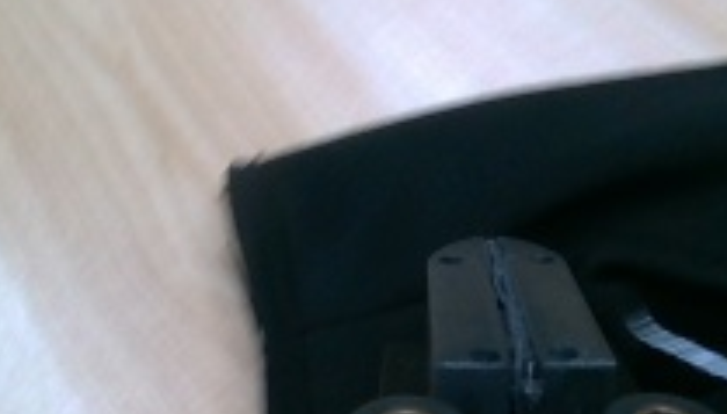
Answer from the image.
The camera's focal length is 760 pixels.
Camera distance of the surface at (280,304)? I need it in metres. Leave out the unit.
0.116
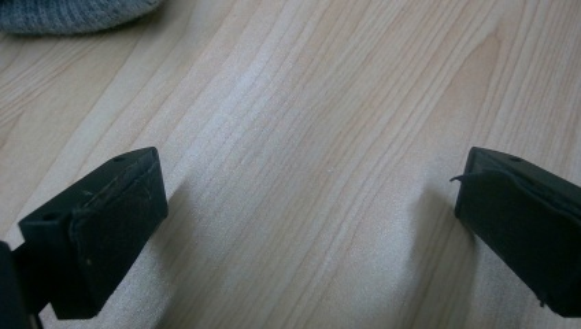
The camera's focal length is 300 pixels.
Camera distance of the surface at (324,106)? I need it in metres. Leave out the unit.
0.110
